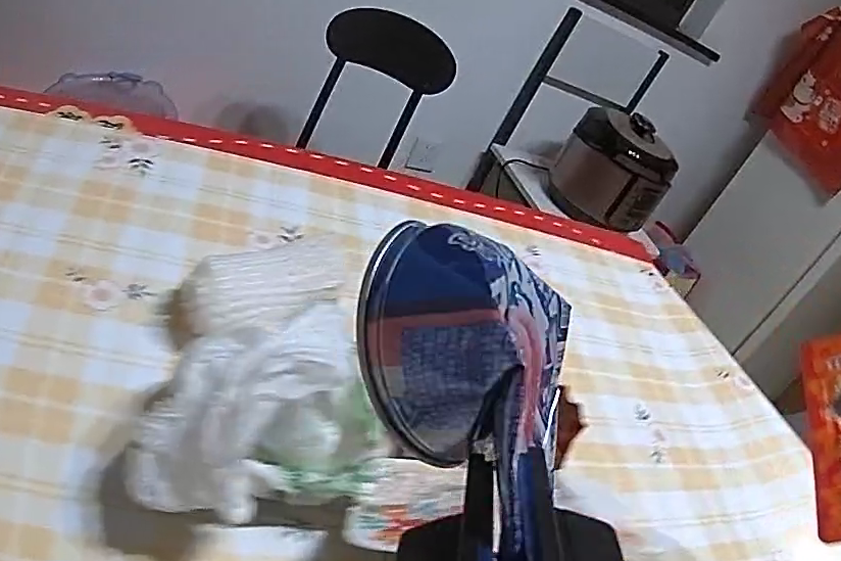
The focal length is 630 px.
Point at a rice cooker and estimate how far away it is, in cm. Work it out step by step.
Position in the image: (610, 177)
Edge pixels: (566, 141), (660, 198)
Size in pixels = √((660 - 566)² + (198 - 141)²) = 110 px
True size ≈ 26.3 cm
Depth = focal length · true size / size in pixels = 630 · 26.3 / 110 = 150.6 cm
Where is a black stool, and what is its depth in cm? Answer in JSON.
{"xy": [389, 43], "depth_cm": 101.9}
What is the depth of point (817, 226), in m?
1.659
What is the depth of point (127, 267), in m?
0.402
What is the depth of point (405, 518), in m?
0.327
